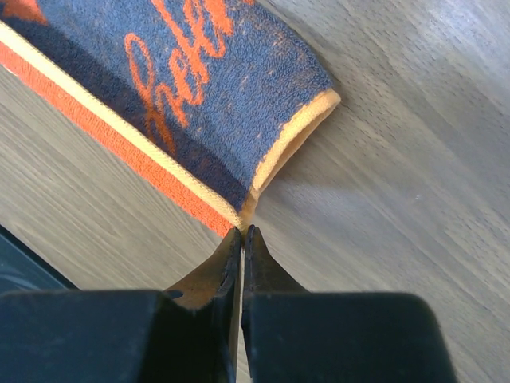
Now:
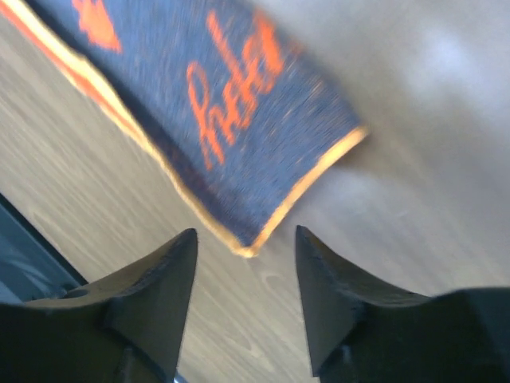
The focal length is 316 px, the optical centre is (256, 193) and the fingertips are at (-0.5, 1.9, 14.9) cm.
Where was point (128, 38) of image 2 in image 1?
[53, 8]
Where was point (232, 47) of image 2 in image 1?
[170, 6]
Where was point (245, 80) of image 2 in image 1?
[193, 45]
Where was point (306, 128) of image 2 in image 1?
[265, 94]
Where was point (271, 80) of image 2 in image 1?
[222, 41]
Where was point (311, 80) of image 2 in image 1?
[269, 35]
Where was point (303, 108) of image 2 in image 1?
[261, 71]
